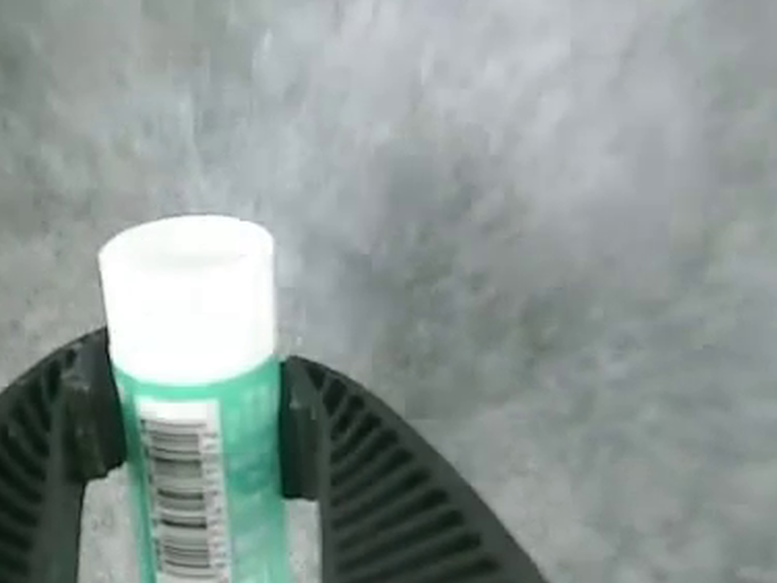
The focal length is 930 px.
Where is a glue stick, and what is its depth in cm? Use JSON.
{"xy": [187, 282], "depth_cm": 11.2}
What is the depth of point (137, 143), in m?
0.19
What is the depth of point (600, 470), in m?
0.20
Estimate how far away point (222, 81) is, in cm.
19.3
